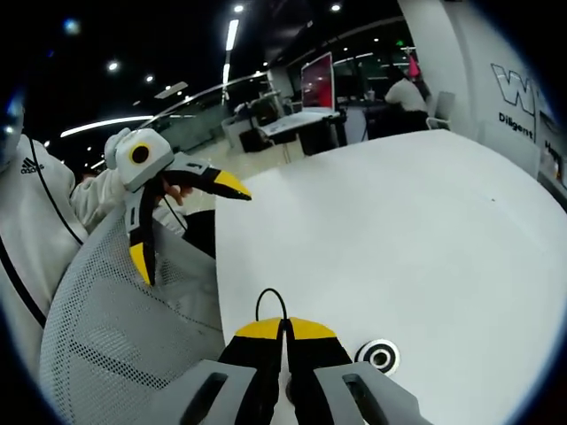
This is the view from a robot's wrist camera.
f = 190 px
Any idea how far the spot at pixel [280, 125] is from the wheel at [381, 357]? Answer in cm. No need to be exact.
Looks like 71 cm.

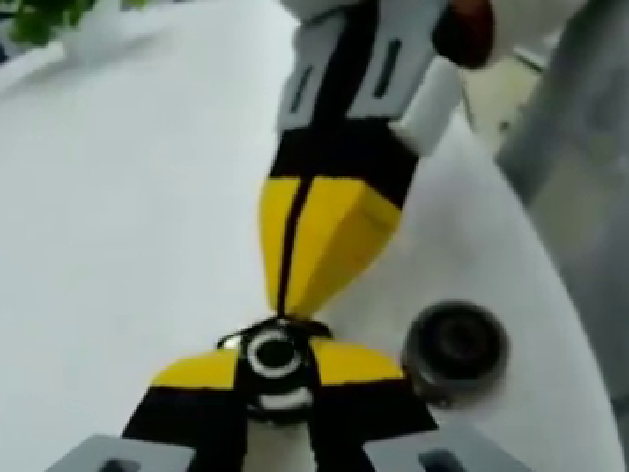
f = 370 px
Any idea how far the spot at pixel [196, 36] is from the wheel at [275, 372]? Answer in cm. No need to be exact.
Looks like 73 cm.

